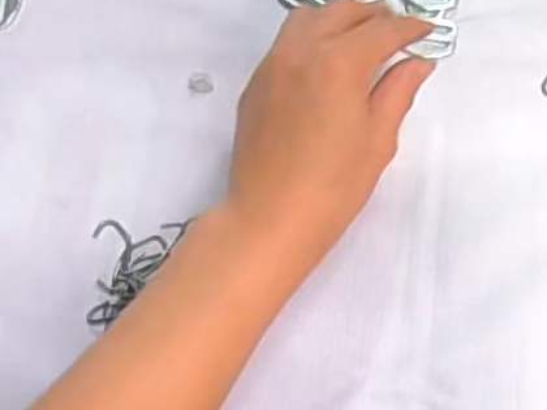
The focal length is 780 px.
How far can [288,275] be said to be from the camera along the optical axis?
0.303 m

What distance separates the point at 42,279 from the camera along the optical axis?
38.2 cm

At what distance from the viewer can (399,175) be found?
389 mm

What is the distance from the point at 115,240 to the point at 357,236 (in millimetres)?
117

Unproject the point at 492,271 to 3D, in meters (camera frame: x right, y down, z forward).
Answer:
(0.104, 0.032, 0.366)

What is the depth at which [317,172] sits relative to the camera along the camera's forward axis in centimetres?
30.5

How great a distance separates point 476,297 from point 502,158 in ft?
0.239

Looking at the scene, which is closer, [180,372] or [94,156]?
[180,372]

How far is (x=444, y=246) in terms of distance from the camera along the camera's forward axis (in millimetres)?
373

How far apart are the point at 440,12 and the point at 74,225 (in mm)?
220

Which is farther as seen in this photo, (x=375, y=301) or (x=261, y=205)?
(x=375, y=301)

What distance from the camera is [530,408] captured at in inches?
13.41

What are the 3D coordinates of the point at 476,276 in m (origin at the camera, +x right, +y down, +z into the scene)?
(0.096, 0.034, 0.366)

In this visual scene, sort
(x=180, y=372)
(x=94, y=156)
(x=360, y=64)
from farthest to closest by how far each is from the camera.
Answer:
(x=94, y=156) > (x=360, y=64) > (x=180, y=372)

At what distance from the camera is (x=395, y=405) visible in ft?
1.146

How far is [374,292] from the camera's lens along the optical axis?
369 mm

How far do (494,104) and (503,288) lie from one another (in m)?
0.097

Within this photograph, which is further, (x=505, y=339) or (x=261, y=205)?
(x=505, y=339)

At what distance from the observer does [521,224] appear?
0.371 meters

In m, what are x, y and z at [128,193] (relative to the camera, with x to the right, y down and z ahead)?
(-0.071, -0.006, 0.394)

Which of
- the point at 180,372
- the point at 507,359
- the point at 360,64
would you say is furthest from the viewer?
the point at 507,359

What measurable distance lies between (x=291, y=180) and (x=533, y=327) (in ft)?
0.459

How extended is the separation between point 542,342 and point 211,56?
220mm
